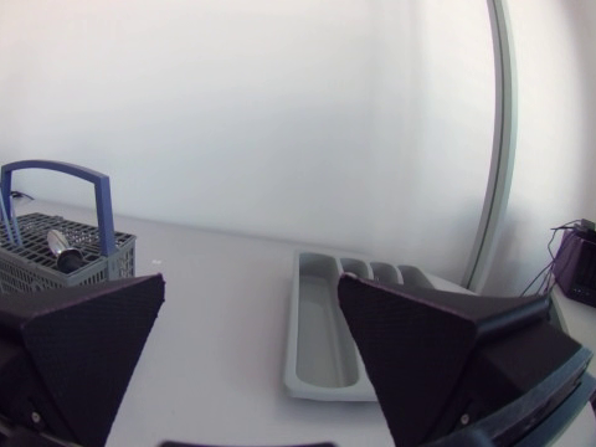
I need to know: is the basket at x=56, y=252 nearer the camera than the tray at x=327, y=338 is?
yes

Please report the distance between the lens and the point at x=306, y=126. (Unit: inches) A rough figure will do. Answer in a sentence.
From the lens, the point at x=306, y=126 is about 30 inches away.

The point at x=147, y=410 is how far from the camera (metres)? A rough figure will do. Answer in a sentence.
The z-distance from the camera to the point at x=147, y=410 is 0.20 metres.

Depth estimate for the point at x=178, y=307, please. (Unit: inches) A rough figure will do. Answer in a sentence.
From the viewpoint of this photo, the point at x=178, y=307 is 16 inches away.

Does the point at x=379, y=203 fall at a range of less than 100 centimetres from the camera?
yes

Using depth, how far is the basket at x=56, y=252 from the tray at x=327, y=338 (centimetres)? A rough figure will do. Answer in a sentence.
Taking depth into account, the basket at x=56, y=252 and the tray at x=327, y=338 are 37 centimetres apart.

